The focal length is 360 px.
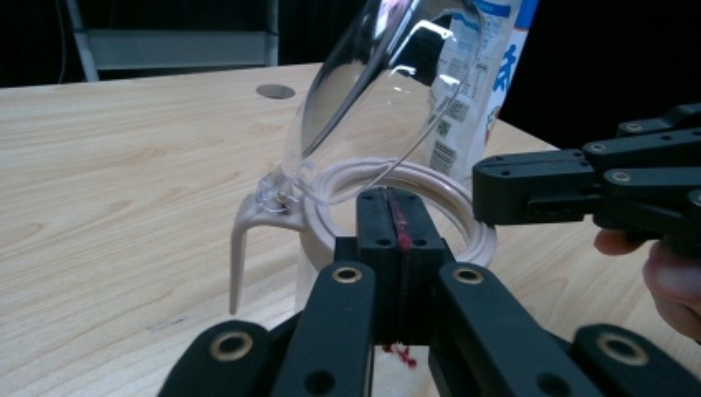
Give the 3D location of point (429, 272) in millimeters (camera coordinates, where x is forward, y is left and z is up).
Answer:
(78, -17, -16)

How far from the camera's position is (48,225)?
22.9 cm

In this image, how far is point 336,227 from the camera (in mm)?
119

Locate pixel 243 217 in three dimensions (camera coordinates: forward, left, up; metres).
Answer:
(0.138, 0.041, -0.007)

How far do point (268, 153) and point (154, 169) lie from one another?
9.8 centimetres

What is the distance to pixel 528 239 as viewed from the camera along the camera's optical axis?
0.973ft

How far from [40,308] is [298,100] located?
336 millimetres

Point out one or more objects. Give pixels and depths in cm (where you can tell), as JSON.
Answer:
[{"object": "white handle", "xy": [243, 240], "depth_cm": 14.9}, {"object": "lid", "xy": [372, 91]}]

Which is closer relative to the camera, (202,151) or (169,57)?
(202,151)

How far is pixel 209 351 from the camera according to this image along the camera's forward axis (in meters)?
0.06

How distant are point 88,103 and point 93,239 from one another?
0.689ft

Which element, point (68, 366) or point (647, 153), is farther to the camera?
point (68, 366)

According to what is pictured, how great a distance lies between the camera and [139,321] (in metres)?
0.19

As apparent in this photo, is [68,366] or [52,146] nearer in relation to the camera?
[68,366]

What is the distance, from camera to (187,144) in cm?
33.0

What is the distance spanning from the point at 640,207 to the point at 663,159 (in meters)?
0.03

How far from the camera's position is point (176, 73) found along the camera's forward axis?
5.109ft

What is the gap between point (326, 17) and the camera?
1939mm
